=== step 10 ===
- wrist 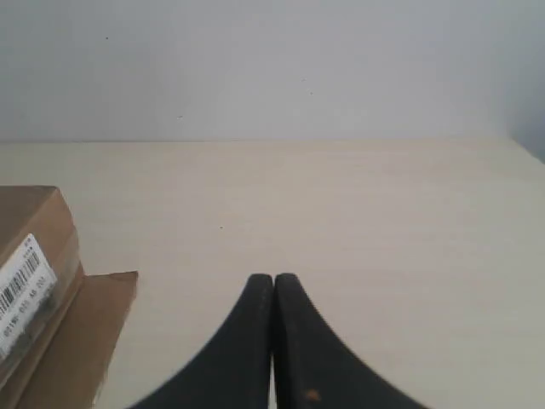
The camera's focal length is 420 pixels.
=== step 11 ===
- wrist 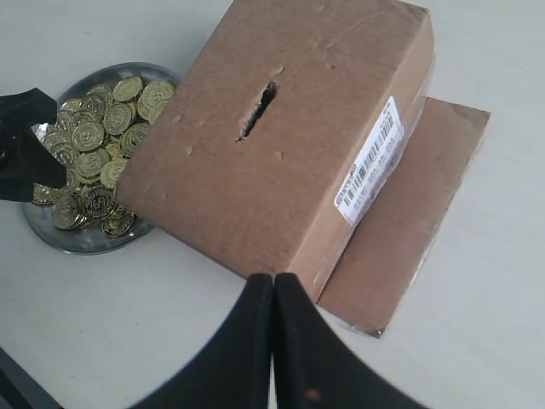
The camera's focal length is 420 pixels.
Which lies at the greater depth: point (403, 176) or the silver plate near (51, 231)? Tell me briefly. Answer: The silver plate near (51, 231).
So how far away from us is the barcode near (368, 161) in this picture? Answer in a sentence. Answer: It's about 262 mm away.
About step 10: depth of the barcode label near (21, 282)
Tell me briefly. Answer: 296 mm, roughly.
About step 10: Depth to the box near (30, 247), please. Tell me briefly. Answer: Roughly 310 mm.
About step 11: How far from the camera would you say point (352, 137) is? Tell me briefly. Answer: Close to 243 mm.
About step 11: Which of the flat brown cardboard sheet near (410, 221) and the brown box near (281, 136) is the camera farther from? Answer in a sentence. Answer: I'd go with the flat brown cardboard sheet.
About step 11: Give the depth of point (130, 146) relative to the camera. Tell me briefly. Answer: Around 414 mm.
